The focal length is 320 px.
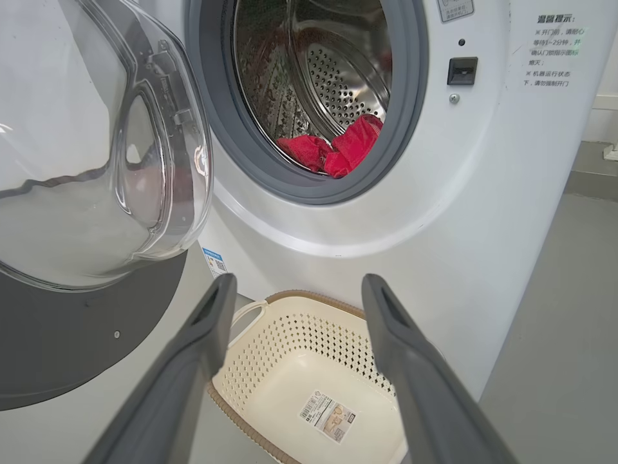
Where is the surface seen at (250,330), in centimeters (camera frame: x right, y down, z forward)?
(-9.9, 16.6, 52.3)

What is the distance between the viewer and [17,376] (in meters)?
0.222

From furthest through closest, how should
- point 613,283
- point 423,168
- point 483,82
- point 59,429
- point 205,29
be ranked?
point 613,283, point 59,429, point 205,29, point 423,168, point 483,82

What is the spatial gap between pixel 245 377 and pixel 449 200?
1.384 feet

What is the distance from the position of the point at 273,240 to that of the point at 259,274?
0.119 meters

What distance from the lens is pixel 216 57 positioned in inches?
18.24

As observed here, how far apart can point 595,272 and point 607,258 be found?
0.063 meters

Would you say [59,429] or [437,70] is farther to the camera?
[59,429]

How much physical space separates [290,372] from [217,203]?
0.336m

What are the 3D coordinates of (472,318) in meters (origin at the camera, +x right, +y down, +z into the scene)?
(0.201, 0.107, 0.400)

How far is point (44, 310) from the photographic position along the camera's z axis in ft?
0.799

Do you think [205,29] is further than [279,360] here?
No

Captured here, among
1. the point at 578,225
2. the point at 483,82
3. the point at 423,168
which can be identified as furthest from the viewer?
the point at 578,225

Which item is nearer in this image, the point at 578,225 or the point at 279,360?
the point at 279,360

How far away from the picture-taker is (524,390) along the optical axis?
1.656 ft

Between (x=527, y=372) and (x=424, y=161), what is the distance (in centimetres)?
42.7

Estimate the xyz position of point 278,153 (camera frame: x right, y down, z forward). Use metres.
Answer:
(-0.055, -0.137, 0.549)

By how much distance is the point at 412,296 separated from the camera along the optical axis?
0.433 m

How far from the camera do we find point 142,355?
63.7 cm

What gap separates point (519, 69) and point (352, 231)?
0.263 m

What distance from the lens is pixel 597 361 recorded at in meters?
0.530

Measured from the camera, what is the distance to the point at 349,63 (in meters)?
0.657

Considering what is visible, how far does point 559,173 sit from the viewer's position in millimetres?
270
